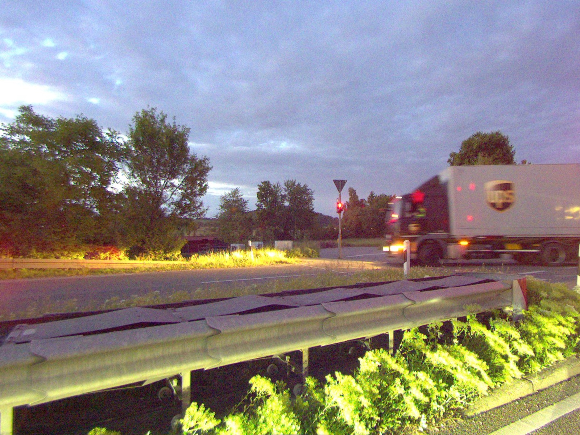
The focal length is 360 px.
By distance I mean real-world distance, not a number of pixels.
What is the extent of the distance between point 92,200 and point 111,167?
3.66m

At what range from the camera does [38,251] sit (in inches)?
604

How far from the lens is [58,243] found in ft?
49.6

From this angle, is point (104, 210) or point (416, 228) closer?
point (416, 228)

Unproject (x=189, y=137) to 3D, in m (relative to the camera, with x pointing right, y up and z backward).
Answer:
(-4.73, 3.63, -16.97)

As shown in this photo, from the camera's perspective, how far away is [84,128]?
1414 cm

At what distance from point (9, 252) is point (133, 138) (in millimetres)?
7112

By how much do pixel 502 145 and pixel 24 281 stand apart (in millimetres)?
42844

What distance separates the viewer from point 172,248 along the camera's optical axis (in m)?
17.3

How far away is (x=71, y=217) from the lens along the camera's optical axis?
50.6 feet

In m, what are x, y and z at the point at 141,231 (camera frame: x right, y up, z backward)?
(-6.94, -0.65, -16.82)

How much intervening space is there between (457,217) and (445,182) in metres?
1.46

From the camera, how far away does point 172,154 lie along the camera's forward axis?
17032mm

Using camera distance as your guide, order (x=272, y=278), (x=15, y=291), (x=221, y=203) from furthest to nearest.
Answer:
1. (x=221, y=203)
2. (x=272, y=278)
3. (x=15, y=291)

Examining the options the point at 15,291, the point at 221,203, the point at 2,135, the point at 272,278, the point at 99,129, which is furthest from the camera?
the point at 221,203

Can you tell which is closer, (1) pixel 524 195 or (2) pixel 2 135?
(1) pixel 524 195

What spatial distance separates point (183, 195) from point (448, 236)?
1257 centimetres

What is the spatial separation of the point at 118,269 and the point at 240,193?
63.7 metres

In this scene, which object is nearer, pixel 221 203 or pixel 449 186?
pixel 449 186

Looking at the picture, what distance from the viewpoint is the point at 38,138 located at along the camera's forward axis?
1405 cm

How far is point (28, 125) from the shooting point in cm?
1467

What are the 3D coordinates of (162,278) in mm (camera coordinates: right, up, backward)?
(-3989, -1859, -11246)

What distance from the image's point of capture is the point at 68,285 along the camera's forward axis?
998cm
